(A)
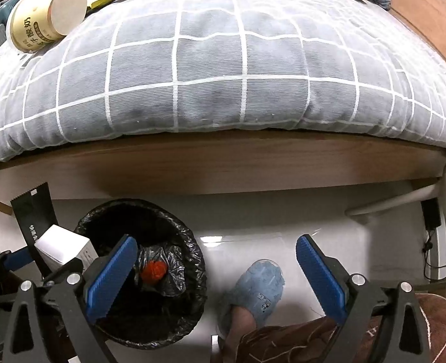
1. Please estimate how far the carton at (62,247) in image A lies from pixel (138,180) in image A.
That's roughly 146mm.
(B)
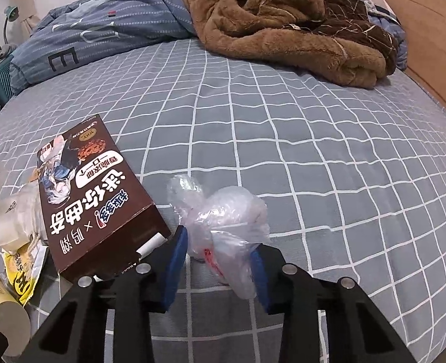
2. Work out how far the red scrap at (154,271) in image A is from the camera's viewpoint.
Roughly 476mm from the viewpoint.
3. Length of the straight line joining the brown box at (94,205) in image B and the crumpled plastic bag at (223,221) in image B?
I'd say 89mm.
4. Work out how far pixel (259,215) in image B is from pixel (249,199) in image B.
11mm or so.
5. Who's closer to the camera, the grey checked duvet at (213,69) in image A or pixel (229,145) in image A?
It's the grey checked duvet at (213,69) in image A.
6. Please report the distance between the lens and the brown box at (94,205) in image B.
Its depth is about 115mm.
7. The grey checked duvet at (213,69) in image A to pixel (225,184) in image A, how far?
Straight line: 200mm.
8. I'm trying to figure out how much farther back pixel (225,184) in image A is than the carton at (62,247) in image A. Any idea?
Depth difference is 162mm.
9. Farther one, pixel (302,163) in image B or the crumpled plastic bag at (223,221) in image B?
The more distant is pixel (302,163) in image B.
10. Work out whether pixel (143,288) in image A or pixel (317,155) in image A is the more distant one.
It would be pixel (143,288) in image A.
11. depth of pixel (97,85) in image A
107mm.
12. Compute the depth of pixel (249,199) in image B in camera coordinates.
It's about 115mm away.
